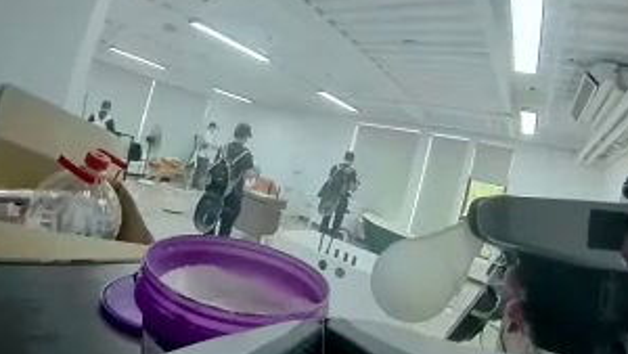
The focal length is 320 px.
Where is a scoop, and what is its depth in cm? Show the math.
Position in the image: (425, 267)
Endpoints: (377, 304), (475, 239)
Apparent span = √((475 - 377)² + (304 - 239)²) = 118 px
True span ≈ 6.6 cm
Distance = focal length × true span / apparent span = 320 × 6.6 / 118 = 17.9 cm
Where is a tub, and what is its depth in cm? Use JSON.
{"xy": [229, 285], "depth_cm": 31.9}
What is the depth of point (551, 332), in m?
0.156
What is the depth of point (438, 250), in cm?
16.7
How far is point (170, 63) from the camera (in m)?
4.595
